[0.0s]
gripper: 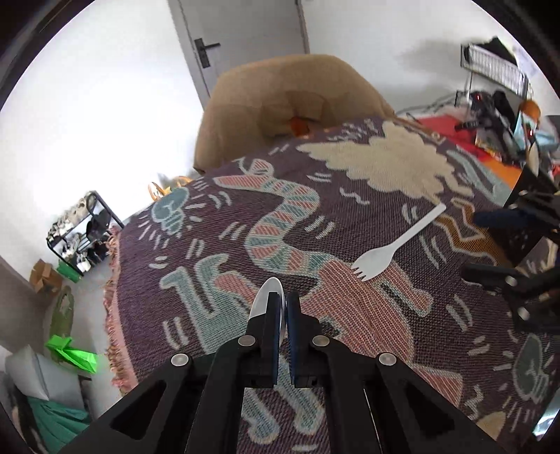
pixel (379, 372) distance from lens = 60mm
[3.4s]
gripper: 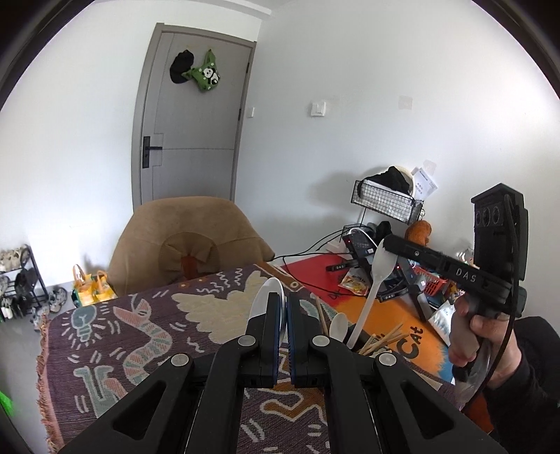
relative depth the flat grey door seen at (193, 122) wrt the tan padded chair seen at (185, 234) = 669mm
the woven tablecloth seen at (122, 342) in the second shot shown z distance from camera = 310mm
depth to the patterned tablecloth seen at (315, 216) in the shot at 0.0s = 264mm
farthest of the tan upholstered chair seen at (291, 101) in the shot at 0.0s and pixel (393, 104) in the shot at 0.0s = pixel (393, 104) in the shot at 0.0s
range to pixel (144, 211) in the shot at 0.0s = 345mm
